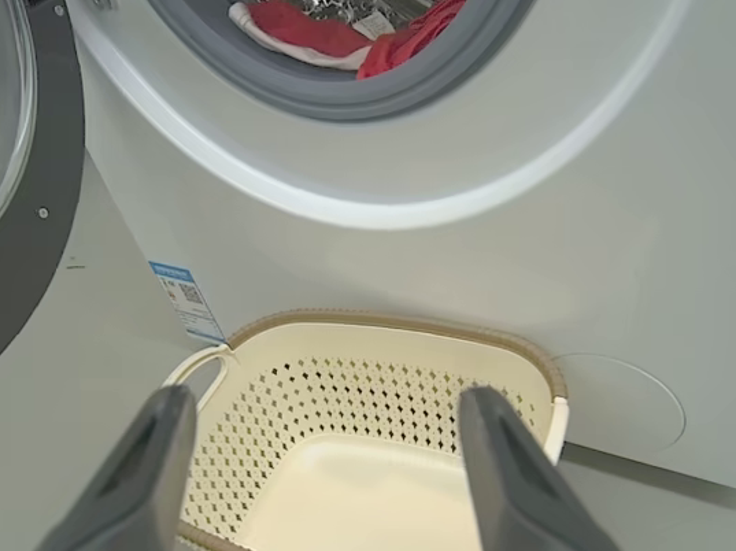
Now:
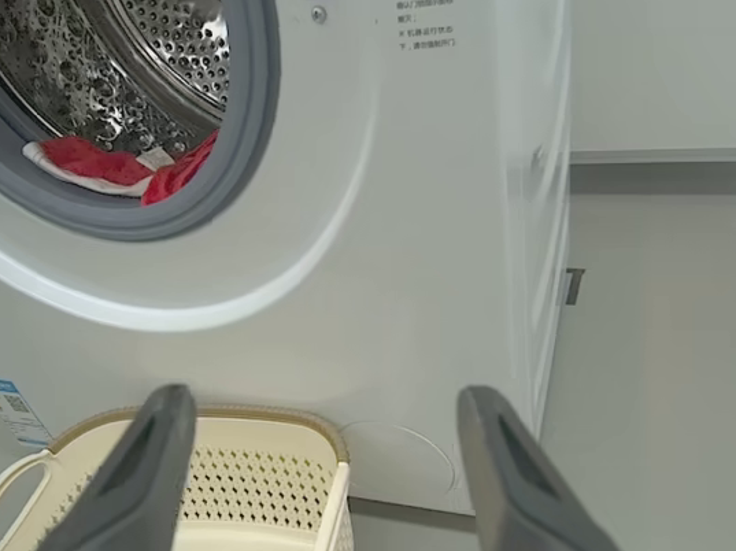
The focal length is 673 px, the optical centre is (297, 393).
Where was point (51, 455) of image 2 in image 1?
[229, 351]
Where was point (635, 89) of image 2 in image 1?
out of view
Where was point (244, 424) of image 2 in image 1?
[443, 342]
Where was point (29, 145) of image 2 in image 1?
[235, 7]
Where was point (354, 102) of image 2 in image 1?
out of view
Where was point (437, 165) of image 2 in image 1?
out of view
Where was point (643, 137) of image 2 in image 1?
out of view
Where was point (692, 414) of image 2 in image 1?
out of view
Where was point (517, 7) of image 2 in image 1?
out of view
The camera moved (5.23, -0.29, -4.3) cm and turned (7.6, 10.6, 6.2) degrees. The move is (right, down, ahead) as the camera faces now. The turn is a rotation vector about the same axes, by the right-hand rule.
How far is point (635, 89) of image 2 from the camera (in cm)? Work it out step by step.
In image 1: out of view, so can't triangulate
Estimated depth ≈ 79.7 cm
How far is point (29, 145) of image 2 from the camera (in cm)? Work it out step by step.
In image 1: (235, 7)
Lens distortion: small
With the camera's turn undone = (235, 7) rotated by (-7.6, -10.6, -6.2) degrees = (78, 121)
Parallax in x = 78 − 29 = 49 px
Pixels from centre = 78 − 297 = -219 px
Depth = (focal length × move right − pixels from centre × move ahead) / parallax = (673 × 5.23 − (-219) × (-4.3)) / 49 = (3519.79 − 941.7) / 49 = 2578.09 / 49 = 52.6 cm
